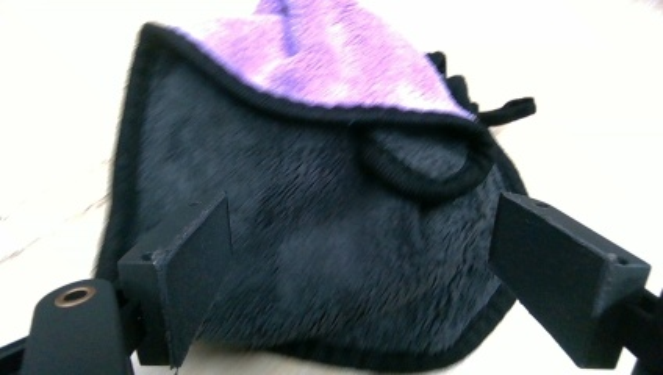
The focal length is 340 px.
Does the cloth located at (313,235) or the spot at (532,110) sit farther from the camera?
The spot at (532,110)
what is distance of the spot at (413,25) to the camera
Approx. 26.0 cm
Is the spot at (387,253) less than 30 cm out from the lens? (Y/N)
Y
